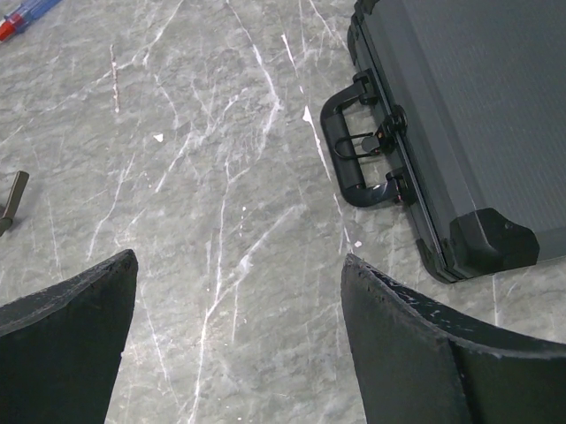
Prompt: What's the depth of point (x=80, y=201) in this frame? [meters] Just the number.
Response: 0.418

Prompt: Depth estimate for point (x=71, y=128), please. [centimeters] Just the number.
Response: 44.6

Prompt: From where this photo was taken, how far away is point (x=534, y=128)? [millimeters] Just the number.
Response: 342

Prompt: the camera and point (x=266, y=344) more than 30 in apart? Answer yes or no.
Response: no

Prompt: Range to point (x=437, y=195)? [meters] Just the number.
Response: 0.345

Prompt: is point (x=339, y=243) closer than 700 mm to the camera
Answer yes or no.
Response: yes

